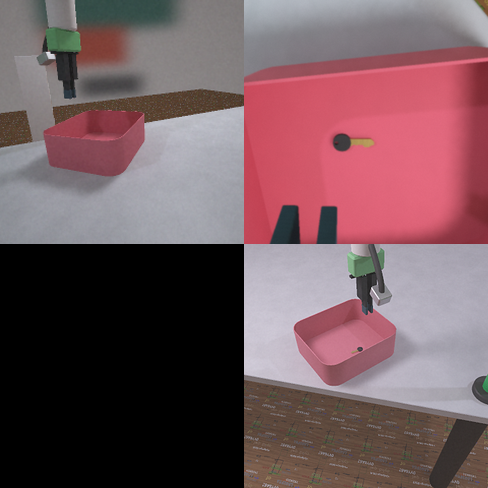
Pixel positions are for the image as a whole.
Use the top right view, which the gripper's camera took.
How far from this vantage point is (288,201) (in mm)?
290

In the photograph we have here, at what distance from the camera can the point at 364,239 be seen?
31.2 centimetres

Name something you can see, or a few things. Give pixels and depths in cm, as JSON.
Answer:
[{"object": "key", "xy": [349, 142], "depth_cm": 26.9}, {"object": "bin", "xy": [423, 176], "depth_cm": 29.1}]

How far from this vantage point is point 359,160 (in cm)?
28.0

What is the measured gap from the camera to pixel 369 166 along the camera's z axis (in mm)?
283

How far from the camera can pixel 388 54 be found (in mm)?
250

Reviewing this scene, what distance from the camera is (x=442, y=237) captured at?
0.32 metres

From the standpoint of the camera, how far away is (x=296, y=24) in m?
0.24
